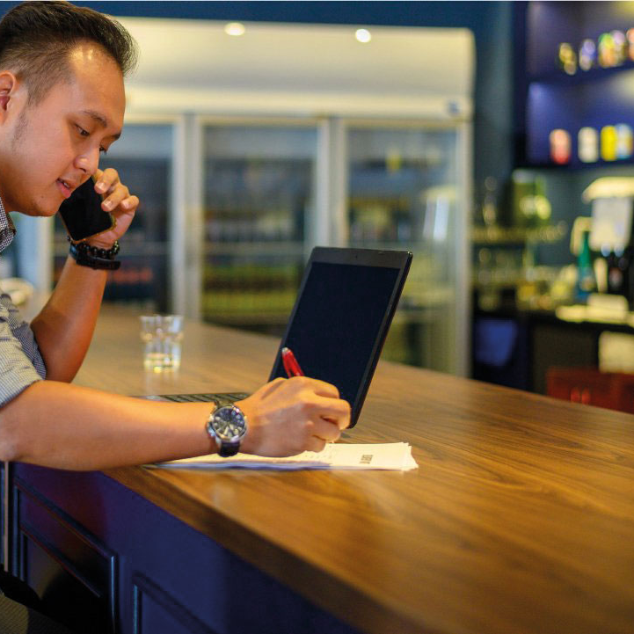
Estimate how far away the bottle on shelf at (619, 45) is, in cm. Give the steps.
Opposite edges: (617, 30), (620, 64)
Real span ≈ 18.3 cm
Apparent span = √((620 − 617)² + (64 − 30)²) = 34 px
Focal length ≈ 990 px
Depth = focal length × real span / apparent span = 990 × 18.3 / 34 = 532.9 cm
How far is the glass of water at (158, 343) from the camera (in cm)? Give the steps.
Opposite edges: (159, 314), (159, 372)
Real span ≈ 13.2 cm
Apparent span = 372 − 314 = 58 px
Depth = focal length × real span / apparent span = 990 × 13.2 / 58 = 225.3 cm
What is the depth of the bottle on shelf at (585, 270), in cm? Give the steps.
Opposite edges: (585, 230), (585, 302)
Real span ≈ 39.7 cm
Apparent span = 302 − 230 = 72 px
Depth = focal length × real span / apparent span = 990 × 39.7 / 72 = 545.9 cm
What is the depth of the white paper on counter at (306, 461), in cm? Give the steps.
Opposite edges: (160, 464), (418, 464)
Real span ≈ 32.7 cm
Apparent span = 418 − 160 = 258 px
Depth = focal length × real span / apparent span = 990 × 32.7 / 258 = 125.5 cm
